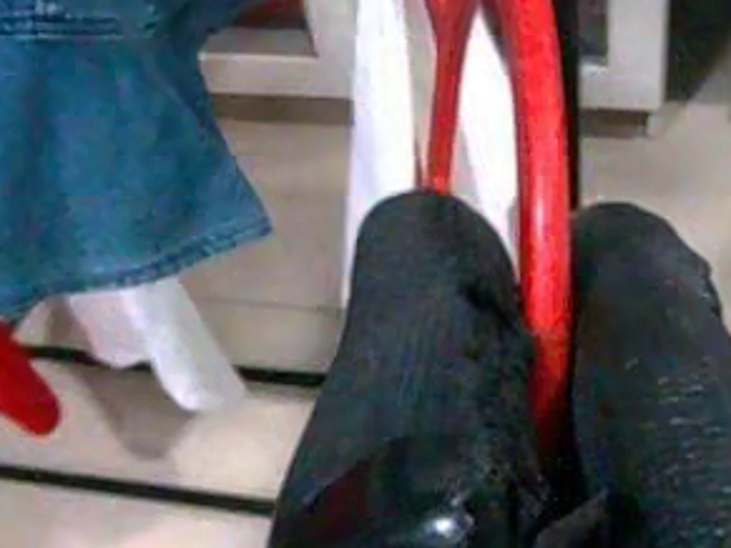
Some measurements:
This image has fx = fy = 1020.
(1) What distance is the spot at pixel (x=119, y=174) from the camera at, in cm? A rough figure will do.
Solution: About 51 cm
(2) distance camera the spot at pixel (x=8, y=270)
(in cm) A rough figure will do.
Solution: About 50 cm
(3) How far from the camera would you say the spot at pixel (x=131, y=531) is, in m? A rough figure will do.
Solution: About 0.97 m
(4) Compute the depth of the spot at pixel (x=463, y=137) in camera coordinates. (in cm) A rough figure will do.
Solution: About 11 cm
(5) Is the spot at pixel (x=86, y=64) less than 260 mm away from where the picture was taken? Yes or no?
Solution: No
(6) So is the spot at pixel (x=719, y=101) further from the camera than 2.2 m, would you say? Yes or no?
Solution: No
